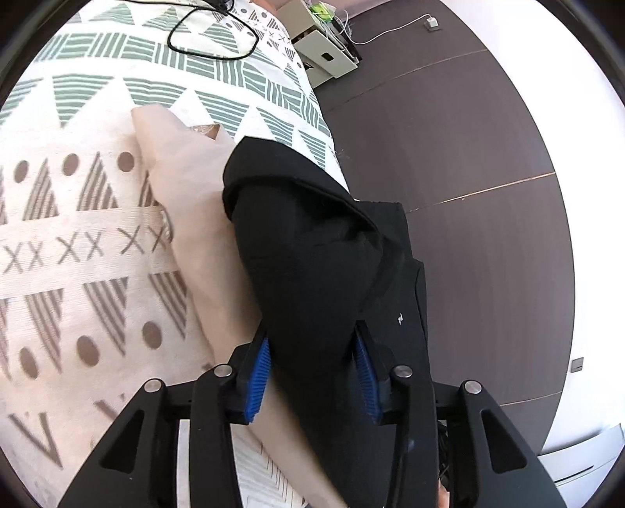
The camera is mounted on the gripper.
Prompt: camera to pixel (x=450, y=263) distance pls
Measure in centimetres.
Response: 100.5 cm

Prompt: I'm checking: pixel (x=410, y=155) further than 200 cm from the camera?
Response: no

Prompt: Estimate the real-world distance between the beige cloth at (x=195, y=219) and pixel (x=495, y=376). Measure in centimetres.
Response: 145.7 cm

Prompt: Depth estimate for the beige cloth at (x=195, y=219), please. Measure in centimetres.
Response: 14.1 cm

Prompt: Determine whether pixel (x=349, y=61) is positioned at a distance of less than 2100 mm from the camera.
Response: yes

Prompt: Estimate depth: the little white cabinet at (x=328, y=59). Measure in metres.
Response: 0.920 m

